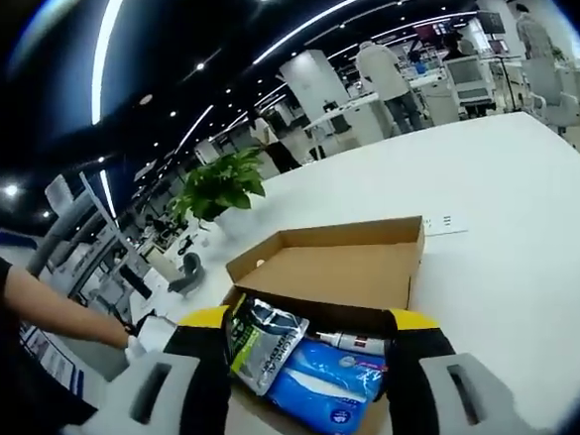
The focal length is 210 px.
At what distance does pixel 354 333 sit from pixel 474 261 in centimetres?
20.7

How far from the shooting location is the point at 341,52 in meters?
4.466

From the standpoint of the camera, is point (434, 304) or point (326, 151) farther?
point (326, 151)

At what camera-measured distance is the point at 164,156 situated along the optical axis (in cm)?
518.8

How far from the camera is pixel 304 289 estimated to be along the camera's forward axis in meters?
0.274

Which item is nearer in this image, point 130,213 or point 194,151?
point 130,213

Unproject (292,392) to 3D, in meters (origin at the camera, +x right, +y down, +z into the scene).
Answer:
(0.000, 0.194, 0.170)

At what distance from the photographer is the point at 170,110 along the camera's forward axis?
3.363 metres

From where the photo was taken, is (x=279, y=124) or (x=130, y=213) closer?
(x=130, y=213)

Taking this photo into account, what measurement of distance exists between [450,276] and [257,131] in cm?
371.3

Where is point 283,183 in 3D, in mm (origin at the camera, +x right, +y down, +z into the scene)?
(-35, -171, 1054)

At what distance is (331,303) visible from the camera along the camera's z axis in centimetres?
21.5

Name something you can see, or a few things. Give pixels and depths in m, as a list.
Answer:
- lid [336,268]: 0.304 m
- potted plant [223,188]: 0.659 m
- small bottle [351,342]: 0.217 m
- white socket strip [446,223]: 0.300 m
- pouch [262,342]: 0.245 m
- blue pack [320,377]: 0.173 m

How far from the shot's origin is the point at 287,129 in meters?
5.943

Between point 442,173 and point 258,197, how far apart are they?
34.76 inches

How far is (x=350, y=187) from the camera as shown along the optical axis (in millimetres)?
621

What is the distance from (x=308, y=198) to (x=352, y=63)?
239.44 inches

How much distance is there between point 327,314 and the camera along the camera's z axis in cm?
23.5
